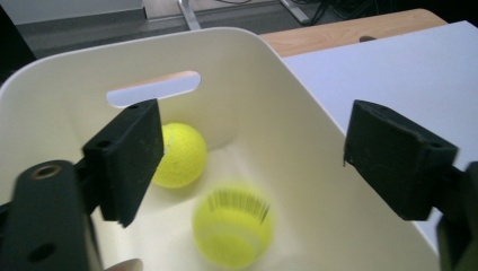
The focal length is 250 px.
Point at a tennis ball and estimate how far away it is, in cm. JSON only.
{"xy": [182, 166], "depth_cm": 23.4}
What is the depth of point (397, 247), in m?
0.14
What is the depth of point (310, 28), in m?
0.52
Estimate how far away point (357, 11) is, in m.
1.46
